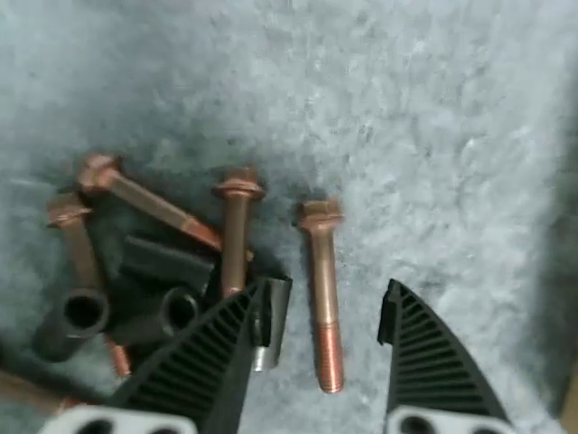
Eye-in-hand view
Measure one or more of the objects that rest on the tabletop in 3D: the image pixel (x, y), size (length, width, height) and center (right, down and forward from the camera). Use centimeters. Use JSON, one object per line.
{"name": "black metal sleeve", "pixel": [79, 316], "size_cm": [3.2, 1.7, 2.6], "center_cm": [-7.7, 4.0, 15.0]}

